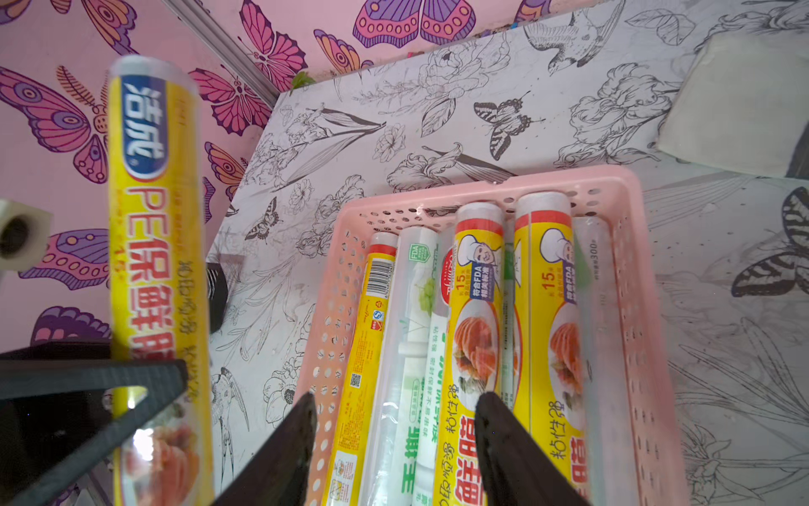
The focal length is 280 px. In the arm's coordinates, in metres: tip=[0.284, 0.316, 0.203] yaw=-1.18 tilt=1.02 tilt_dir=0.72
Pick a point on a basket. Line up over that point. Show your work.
Basket: at (524, 183)
Where the gripper would land: (477, 409)
Gap right in the picture ≈ 0.056 m
Gap up in the picture ≈ 0.148 m
Picture right, in the arm's axes = (cos(yaw), sin(yaw)) = (cos(-1.18), sin(-1.18)) = (0.381, -0.925)
Picture up, in the arm's axes = (-sin(yaw), cos(yaw)) = (0.925, 0.381)
Move = gap right × picture right + gap up × picture up = 0.056 × (0.381, -0.925) + 0.148 × (0.925, 0.381) = (0.158, 0.005) m
Target = tip + move = (0.284, 0.316) + (0.158, 0.005) = (0.442, 0.321) m
Length of the move = √(0.158² + 0.005²) = 0.158 m
Already lined up (within 0.02 m)? 0.158 ≥ 0.02, so no
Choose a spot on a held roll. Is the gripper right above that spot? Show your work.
Held roll: at (154, 241)
Where the gripper would land: (477, 409)
Gap right in the picture ≈ -0.104 m
Gap up in the picture ≈ 0.062 m
Picture right, in the arm's axes = (cos(yaw), sin(yaw)) = (cos(-1.18), sin(-1.18)) = (0.381, -0.925)
Picture up, in the arm's axes = (-sin(yaw), cos(yaw)) = (0.925, 0.381)
Move = gap right × picture right + gap up × picture up = -0.104 × (0.381, -0.925) + 0.062 × (0.925, 0.381) = (0.018, 0.120) m
Target = tip + move = (0.284, 0.316) + (0.018, 0.120) = (0.302, 0.436) m
Length of the move = √(0.018² + 0.120²) = 0.121 m
Lined up (within 0.02 m)? 0.121 ≥ 0.02, so no
